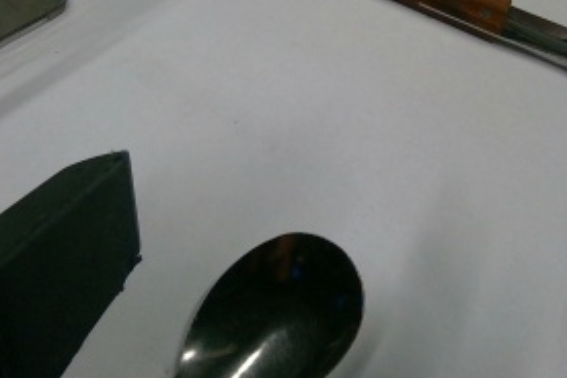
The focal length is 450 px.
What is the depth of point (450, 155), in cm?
16.9
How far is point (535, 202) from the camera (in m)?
0.160
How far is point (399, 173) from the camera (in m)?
0.161
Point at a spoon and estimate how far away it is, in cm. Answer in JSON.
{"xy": [276, 313], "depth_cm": 11.1}
